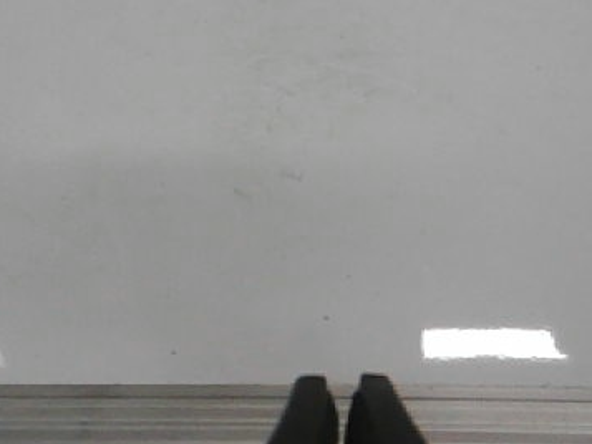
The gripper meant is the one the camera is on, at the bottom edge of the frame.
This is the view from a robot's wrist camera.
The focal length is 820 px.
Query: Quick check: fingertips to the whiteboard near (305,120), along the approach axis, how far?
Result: Something like 8.9 cm.
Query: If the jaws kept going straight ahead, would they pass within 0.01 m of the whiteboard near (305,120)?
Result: Nope
